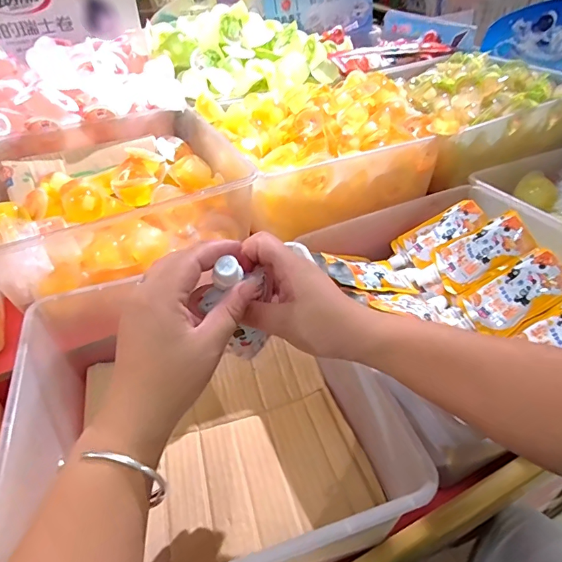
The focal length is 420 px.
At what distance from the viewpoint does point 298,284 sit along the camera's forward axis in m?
0.289

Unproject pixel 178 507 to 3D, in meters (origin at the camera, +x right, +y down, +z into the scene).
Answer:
(-0.094, 0.207, 0.385)

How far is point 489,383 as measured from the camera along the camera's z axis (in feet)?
0.885

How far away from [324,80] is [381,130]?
0.916ft

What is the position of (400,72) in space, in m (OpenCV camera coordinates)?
(0.228, -0.397, 0.800)

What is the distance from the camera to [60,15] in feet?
2.483

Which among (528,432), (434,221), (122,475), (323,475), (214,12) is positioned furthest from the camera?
(214,12)

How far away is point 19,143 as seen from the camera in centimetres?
58.9

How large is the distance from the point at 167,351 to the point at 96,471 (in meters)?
0.070

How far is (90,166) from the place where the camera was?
0.617 meters

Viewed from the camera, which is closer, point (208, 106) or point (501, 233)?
point (501, 233)

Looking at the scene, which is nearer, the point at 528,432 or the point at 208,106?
the point at 528,432

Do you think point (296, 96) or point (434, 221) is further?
point (296, 96)

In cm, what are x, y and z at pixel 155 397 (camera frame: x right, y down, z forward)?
(-6.9, 6.4, 23.0)

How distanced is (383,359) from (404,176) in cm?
36.6

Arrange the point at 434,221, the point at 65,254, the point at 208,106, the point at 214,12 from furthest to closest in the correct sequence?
the point at 214,12 > the point at 208,106 > the point at 434,221 > the point at 65,254

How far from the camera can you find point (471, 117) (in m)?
0.620

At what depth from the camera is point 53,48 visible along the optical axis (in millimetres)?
718

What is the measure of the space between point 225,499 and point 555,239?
472 mm

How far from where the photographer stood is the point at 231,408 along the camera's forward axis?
469 millimetres

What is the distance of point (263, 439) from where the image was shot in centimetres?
44.0

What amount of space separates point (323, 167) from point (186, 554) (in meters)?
0.414

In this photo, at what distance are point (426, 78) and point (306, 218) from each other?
0.369 meters
